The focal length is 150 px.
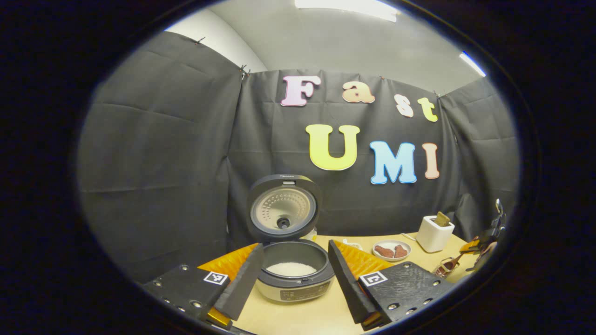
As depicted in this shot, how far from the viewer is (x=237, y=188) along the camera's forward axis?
93.3 cm

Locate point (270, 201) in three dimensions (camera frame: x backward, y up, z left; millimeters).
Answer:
(-441, -113, 86)

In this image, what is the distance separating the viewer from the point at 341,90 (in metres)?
0.964

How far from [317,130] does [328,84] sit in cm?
49.3

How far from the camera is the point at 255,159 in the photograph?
0.932 metres

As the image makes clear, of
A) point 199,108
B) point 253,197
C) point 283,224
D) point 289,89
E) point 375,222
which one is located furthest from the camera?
point 289,89

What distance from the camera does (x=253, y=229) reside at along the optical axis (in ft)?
1.452

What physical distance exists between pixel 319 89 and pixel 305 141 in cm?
50.5

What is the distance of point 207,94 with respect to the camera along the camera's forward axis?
0.734 meters

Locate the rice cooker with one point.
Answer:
(294, 274)

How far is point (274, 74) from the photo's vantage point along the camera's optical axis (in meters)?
1.008

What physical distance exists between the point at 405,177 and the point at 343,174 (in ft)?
1.527

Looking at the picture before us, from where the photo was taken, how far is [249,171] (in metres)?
0.929

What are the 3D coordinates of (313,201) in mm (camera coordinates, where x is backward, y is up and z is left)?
(-465, -118, -46)

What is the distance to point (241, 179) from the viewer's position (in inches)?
36.70

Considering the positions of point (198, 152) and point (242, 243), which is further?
point (242, 243)

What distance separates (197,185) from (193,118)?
44.4cm

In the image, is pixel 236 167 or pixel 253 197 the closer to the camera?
pixel 253 197
